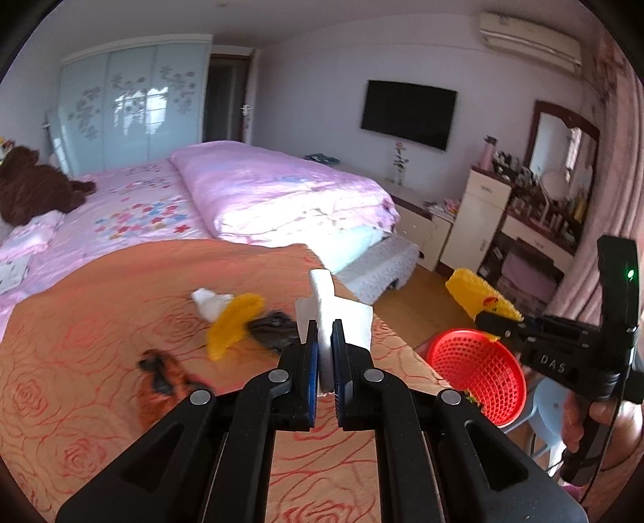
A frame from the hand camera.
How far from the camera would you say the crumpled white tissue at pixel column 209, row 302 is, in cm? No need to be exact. 28 centimeters
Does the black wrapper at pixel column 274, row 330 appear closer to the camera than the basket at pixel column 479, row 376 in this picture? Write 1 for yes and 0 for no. 1
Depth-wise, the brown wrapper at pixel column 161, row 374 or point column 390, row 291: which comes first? the brown wrapper at pixel column 161, row 374
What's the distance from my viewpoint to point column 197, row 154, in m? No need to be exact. 1.31 meters
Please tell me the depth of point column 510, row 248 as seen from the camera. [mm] 1346 millimeters
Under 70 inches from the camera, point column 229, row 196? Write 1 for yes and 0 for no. 1
